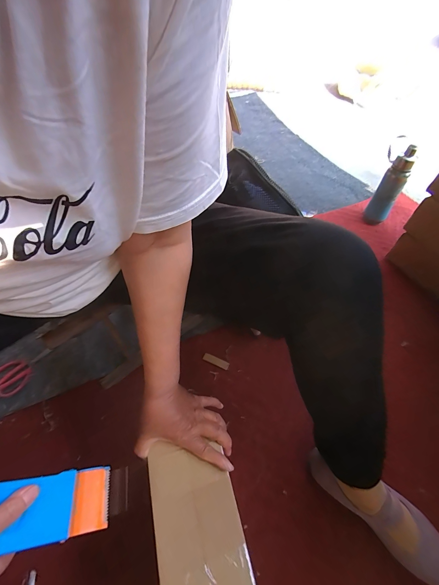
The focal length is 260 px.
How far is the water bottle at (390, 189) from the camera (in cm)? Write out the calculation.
Opposite edges: (408, 145), (376, 225)
Actual size ≈ 27.3 cm
Size in pixels = √((408 - 376)² + (225 - 145)²) = 86 px
Distance = focal length · actual size / size in pixels = 260 · 27.3 / 86 = 82.5 cm
